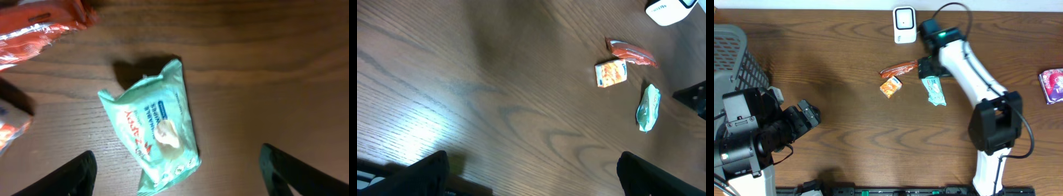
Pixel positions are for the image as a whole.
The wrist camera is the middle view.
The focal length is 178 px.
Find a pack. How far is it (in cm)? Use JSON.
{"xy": [648, 108], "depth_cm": 48.1}
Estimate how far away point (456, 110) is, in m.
0.321
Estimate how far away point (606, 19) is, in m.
0.420
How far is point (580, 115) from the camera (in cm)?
42.2
